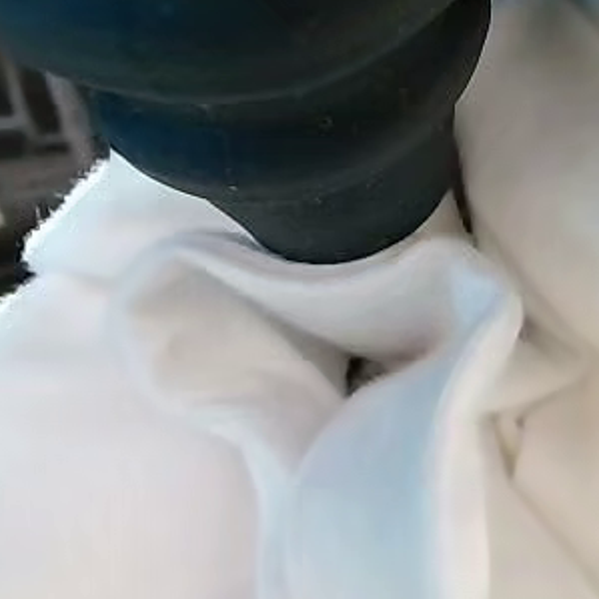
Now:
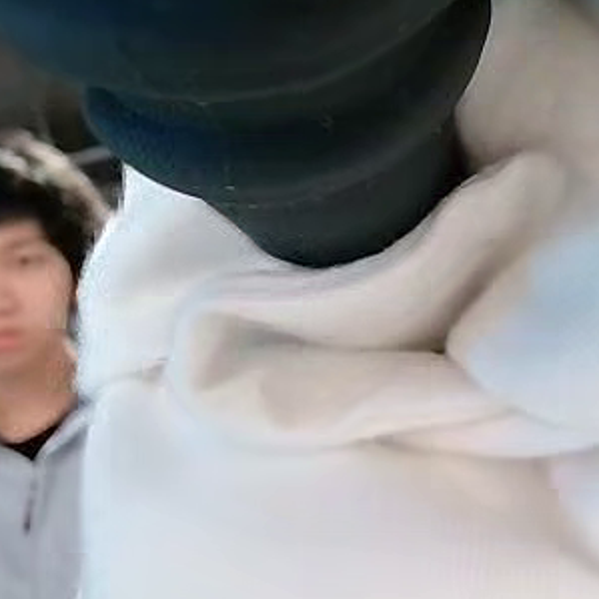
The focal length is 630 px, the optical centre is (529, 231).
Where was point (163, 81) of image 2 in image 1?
on the gripper
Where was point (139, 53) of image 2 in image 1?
on the gripper
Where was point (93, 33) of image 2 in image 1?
on the gripper
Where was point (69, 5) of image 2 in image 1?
on the gripper
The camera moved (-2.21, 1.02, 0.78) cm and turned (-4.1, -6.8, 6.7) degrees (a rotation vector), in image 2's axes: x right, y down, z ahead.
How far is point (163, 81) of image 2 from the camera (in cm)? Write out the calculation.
Same point in image 1: it moves with the camera, so can't triangulate
Estimated depth ≈ 5.9 cm
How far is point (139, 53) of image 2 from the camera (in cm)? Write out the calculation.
Same point in image 1: it moves with the camera, so can't triangulate
Estimated depth ≈ 5.6 cm
